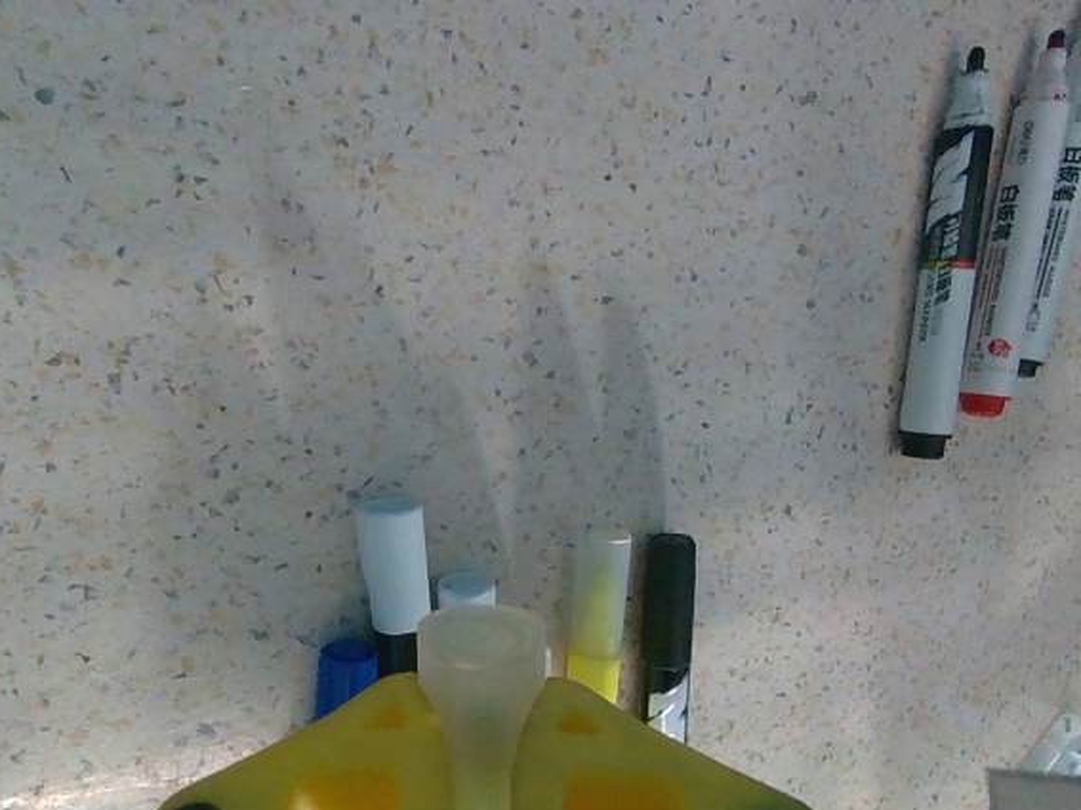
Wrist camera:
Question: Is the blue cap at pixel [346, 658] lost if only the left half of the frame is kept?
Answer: no

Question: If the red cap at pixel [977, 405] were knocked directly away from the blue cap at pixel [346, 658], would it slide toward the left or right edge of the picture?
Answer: right

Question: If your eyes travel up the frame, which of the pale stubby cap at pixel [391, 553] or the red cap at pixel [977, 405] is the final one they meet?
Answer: the red cap

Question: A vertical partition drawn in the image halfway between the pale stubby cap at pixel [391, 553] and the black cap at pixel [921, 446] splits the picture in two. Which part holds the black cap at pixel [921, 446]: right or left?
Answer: right

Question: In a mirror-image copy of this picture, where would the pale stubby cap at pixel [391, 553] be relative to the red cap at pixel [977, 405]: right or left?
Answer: right

